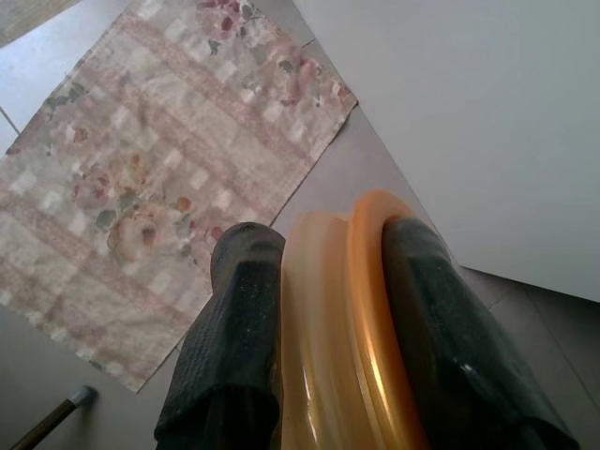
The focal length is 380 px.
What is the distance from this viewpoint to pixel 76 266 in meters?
0.612

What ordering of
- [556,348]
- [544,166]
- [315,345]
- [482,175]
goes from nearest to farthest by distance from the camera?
[315,345] < [544,166] < [482,175] < [556,348]

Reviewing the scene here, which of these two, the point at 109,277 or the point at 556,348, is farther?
the point at 556,348

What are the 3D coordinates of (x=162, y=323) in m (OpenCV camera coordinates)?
(-0.236, 0.165, 0.634)

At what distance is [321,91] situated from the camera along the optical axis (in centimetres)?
64.2

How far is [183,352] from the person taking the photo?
66mm

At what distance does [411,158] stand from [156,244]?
0.438 metres

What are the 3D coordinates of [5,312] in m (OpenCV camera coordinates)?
(-0.477, 0.139, 0.603)

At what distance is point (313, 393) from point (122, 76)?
672 mm

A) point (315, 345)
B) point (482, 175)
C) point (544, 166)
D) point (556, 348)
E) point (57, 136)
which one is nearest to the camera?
point (315, 345)

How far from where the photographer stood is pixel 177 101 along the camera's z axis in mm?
616

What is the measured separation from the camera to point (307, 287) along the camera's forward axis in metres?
0.077

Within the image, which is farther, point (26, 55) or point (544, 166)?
point (26, 55)

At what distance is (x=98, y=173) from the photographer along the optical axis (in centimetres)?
60.9

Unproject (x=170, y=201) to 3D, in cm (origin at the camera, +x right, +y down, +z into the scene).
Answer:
(-21.9, -4.0, 62.3)

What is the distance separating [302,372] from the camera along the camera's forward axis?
68 mm

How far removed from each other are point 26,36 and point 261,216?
18.82 inches

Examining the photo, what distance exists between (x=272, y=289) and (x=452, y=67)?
39.0 centimetres

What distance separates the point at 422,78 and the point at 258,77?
0.294 m

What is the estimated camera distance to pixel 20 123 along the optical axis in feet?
1.978

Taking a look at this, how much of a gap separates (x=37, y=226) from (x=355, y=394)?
27.21 inches

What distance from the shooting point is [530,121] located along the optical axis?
33.7 centimetres

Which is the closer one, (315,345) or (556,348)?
(315,345)
